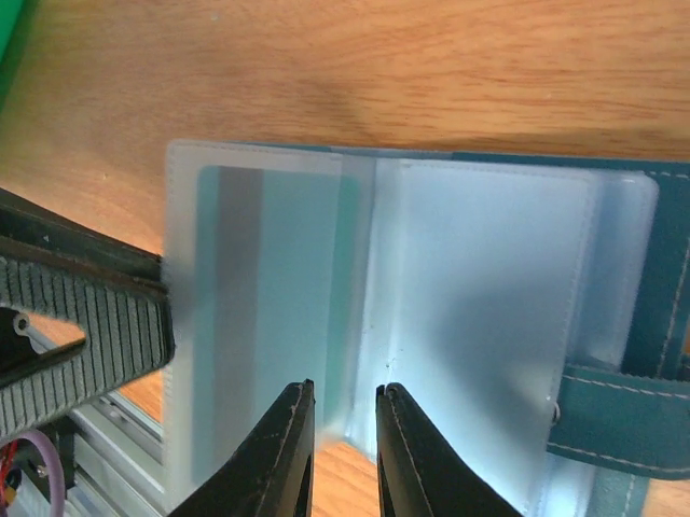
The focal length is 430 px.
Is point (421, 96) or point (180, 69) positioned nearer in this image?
point (421, 96)

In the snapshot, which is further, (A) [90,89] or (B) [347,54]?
(A) [90,89]

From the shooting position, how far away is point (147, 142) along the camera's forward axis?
206 mm

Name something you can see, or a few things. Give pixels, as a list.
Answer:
- clear sleeve [260, 324]

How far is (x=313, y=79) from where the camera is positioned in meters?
0.14

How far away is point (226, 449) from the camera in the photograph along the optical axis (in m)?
0.11

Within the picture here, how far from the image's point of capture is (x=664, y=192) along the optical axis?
0.09m

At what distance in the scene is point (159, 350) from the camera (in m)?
0.08

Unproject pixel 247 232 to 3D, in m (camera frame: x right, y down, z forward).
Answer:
(-0.022, -0.005, 0.098)

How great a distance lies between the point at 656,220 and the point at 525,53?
0.168ft

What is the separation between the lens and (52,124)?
0.26 meters

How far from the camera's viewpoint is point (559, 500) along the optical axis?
0.10 m

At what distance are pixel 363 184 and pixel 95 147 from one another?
185 mm

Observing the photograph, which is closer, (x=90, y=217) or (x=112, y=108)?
(x=112, y=108)

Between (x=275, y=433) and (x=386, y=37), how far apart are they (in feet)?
0.38

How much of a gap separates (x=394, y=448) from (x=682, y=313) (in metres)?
0.07

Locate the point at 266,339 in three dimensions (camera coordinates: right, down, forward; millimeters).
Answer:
(-19, 22, 109)

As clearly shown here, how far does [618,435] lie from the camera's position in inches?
3.42
